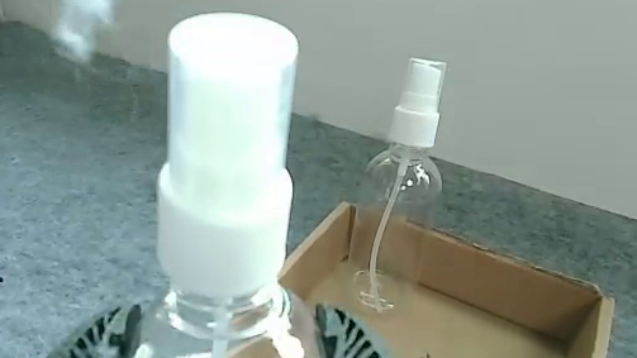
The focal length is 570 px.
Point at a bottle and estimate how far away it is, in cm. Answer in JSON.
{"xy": [402, 184], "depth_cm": 29.4}
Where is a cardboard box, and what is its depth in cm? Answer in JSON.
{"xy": [500, 338], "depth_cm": 32.2}
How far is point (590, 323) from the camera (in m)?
0.291
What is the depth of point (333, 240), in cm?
35.1
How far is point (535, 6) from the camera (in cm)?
39.9
